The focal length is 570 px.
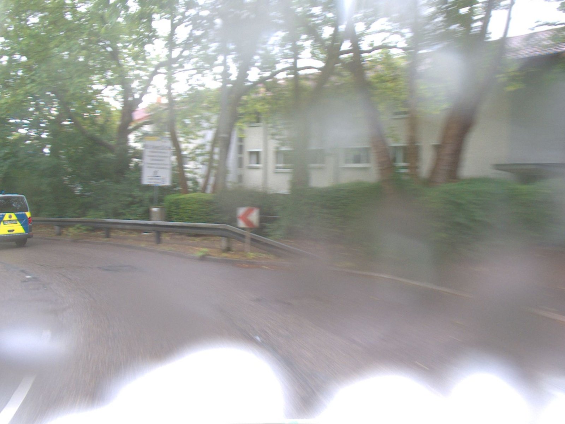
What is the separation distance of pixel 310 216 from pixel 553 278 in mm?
8314

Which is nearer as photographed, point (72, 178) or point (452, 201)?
point (452, 201)

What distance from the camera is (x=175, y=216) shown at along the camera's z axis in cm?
2185

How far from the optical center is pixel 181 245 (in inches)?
726

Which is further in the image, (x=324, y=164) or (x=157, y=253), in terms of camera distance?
(x=324, y=164)

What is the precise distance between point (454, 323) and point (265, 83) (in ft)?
68.7

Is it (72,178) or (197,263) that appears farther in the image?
(72,178)

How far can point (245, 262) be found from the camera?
1417cm

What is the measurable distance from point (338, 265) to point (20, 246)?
1451 cm

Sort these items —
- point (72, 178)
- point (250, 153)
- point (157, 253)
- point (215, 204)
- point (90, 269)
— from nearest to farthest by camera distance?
point (90, 269) → point (157, 253) → point (215, 204) → point (72, 178) → point (250, 153)

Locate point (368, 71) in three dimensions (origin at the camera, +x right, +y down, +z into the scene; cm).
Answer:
(197, -307, 1310)

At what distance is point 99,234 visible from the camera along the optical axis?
25.6 meters

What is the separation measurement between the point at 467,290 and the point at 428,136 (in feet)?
64.9

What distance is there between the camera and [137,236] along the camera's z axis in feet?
75.5

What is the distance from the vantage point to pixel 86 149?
27.6 m

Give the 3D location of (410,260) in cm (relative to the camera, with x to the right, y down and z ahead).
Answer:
(274, 99, 1230)

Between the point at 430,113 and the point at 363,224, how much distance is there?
9.56 meters

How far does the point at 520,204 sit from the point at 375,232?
4.04 m

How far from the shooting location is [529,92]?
24.2 metres

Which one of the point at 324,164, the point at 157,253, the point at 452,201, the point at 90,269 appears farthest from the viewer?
the point at 324,164

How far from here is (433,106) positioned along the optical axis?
27635 millimetres

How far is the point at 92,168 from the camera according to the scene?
2712 cm

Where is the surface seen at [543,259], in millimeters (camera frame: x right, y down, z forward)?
(5370, 934, 11850)
